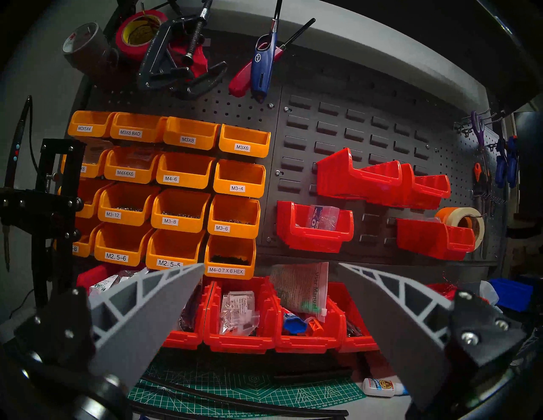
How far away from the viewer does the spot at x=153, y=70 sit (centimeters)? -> About 28.9 centimeters from the camera.
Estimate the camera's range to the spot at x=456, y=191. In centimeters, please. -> 54.8 centimeters or so.
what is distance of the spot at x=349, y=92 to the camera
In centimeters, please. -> 49.1 centimeters, roughly.
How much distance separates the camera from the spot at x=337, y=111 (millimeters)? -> I'd say 485 millimeters.
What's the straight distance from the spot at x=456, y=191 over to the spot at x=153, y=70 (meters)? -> The distance is about 0.814 meters.
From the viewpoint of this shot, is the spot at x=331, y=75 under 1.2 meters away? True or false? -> True.
